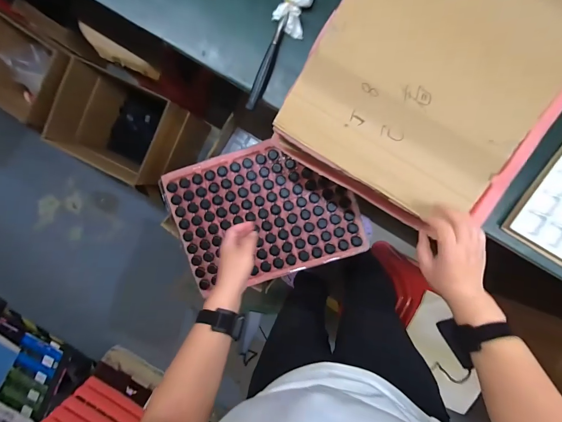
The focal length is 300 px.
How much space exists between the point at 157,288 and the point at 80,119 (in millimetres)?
956

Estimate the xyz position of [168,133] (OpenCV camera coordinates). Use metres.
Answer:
(-0.371, -0.254, 0.982)

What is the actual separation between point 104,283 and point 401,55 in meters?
1.62

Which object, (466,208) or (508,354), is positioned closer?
(508,354)

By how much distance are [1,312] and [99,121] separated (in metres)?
1.05

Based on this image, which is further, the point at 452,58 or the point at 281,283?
the point at 281,283

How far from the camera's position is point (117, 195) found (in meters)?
1.36

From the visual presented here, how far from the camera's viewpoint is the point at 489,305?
0.41 metres

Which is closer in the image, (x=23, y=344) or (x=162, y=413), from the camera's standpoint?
(x=162, y=413)

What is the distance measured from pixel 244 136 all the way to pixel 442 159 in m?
0.68

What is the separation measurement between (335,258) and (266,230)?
0.694 feet

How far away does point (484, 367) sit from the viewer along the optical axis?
0.38 m

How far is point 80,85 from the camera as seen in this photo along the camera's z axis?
99.0 centimetres

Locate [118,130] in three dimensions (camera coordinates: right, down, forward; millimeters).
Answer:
(-672, -333, 1230)

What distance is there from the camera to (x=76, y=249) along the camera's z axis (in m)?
1.41

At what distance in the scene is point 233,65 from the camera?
59.8cm

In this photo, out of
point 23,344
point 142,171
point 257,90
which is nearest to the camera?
point 257,90

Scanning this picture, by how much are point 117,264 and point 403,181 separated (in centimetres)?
149.2

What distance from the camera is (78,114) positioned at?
1038 millimetres

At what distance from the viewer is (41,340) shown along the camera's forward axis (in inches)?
51.71

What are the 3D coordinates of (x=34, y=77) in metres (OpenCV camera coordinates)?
(-0.928, -0.503, 1.122)

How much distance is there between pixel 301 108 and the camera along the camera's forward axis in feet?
1.60

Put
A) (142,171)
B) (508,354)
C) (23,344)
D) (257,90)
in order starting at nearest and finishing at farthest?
(508,354)
(257,90)
(142,171)
(23,344)
